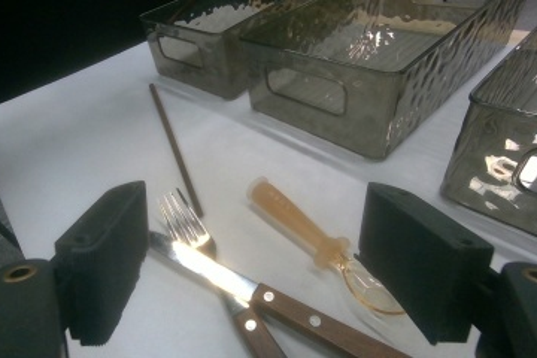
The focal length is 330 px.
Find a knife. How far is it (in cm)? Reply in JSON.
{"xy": [308, 321], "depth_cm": 16.9}
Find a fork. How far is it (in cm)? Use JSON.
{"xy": [187, 227], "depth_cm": 24.6}
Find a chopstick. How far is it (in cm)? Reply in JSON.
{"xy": [151, 85], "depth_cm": 43.0}
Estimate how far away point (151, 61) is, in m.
0.494
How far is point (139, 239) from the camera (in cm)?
9.0
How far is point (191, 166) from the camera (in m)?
0.298
